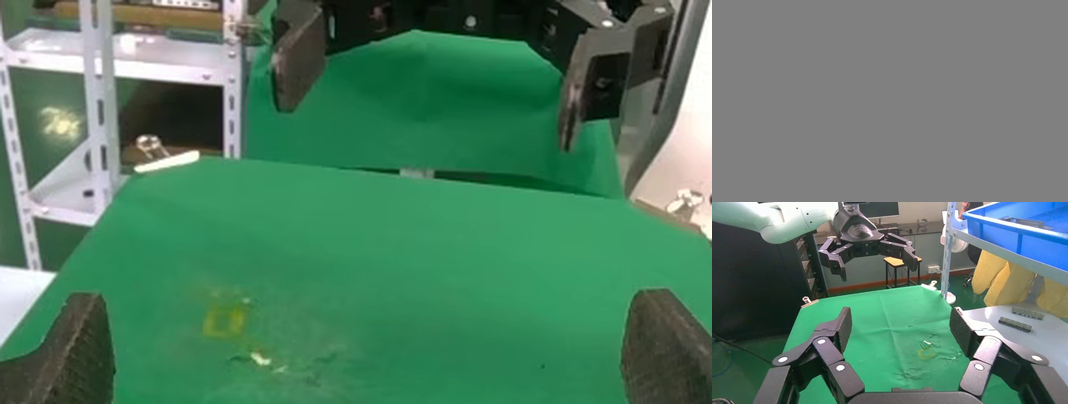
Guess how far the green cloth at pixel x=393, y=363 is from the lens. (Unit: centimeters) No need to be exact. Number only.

61

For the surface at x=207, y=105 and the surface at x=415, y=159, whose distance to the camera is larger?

surface at x=207, y=105

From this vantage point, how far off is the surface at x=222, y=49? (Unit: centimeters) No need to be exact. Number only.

152

